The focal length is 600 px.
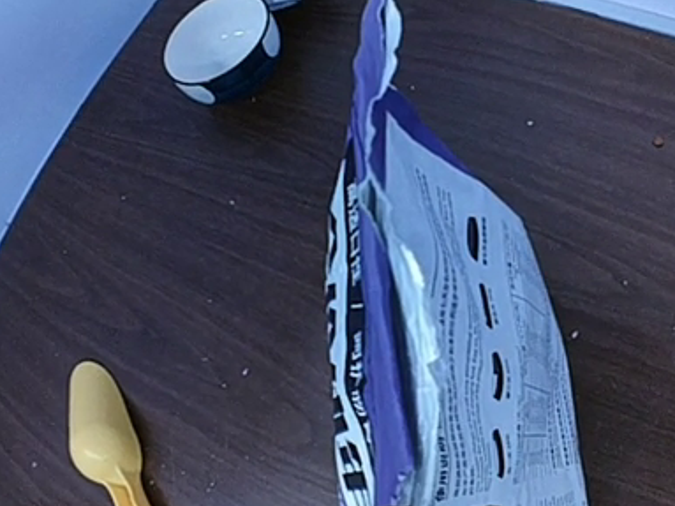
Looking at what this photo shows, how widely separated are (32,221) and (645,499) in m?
0.64

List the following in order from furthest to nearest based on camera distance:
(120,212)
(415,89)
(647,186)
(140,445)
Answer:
(120,212), (415,89), (140,445), (647,186)

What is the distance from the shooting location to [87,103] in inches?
25.77

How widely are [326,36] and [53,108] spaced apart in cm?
37.1

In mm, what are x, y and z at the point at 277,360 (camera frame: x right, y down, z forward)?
(-47, 83, 460)

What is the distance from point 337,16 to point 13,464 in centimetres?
55.3

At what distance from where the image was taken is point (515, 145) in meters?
0.46

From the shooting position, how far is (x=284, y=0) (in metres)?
0.57

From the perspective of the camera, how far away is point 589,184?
42.8 cm

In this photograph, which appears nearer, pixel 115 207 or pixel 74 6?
pixel 115 207

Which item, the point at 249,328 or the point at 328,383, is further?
the point at 249,328

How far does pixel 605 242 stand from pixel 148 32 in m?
0.56

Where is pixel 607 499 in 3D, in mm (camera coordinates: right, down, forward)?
(173, 168, 347)

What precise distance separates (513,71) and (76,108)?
54.5cm

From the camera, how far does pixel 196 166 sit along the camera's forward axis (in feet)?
1.83

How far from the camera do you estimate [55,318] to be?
1.808 feet

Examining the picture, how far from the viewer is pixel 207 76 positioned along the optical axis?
51.6cm

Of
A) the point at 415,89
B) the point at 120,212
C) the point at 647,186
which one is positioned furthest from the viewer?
the point at 120,212

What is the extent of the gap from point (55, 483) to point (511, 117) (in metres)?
0.52

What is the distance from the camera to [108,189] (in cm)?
58.8

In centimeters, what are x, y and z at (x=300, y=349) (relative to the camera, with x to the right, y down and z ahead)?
(-2.9, 7.4, 45.7)

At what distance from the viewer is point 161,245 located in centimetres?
53.8

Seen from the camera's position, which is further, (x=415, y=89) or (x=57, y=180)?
(x=57, y=180)
